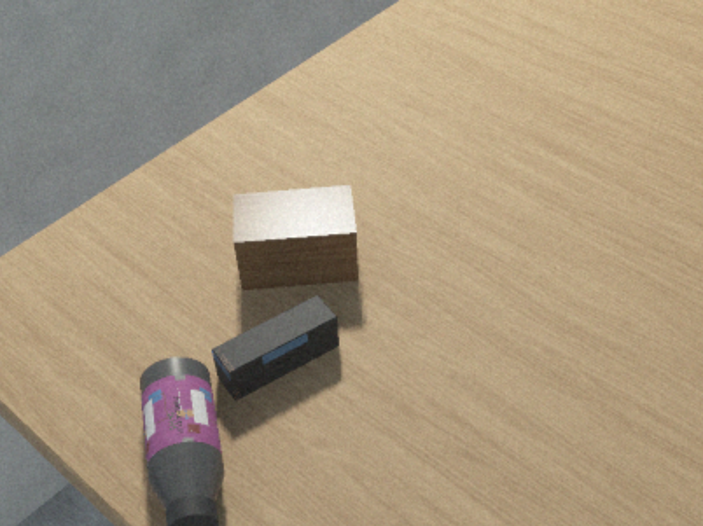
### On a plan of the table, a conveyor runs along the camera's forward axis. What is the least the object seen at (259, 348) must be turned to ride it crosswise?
about 34°

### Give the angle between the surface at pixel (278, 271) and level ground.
about 90°

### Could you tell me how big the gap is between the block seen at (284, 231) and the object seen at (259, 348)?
about 4 cm

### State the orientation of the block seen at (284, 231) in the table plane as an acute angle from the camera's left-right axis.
about 5°

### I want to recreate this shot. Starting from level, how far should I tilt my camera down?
about 46°

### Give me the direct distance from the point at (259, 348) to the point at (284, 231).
about 10 cm

